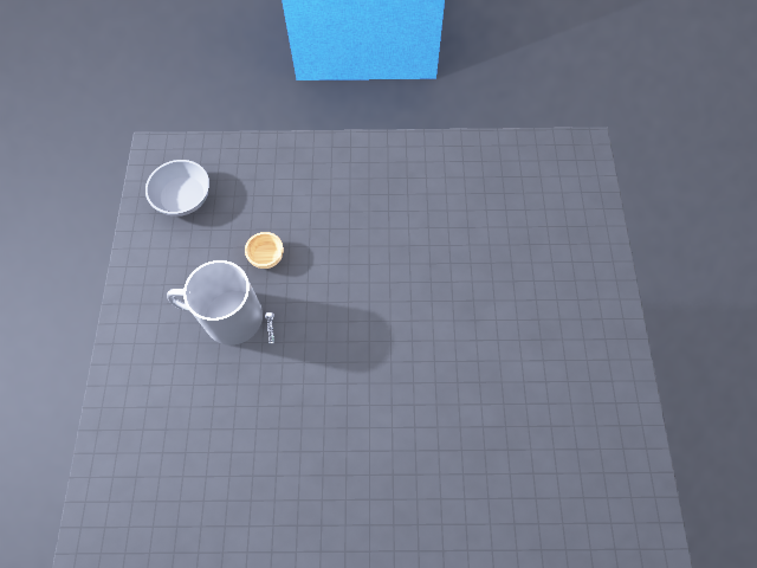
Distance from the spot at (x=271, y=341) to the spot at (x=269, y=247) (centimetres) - 15.6 cm
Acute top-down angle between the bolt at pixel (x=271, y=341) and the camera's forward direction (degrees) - 7°
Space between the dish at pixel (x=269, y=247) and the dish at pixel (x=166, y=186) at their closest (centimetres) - 10.1 cm
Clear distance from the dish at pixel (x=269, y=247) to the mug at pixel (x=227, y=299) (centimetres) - 3.7 cm
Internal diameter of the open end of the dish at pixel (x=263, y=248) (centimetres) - 5.1 cm
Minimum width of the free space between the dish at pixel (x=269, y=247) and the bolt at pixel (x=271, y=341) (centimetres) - 7.1 cm
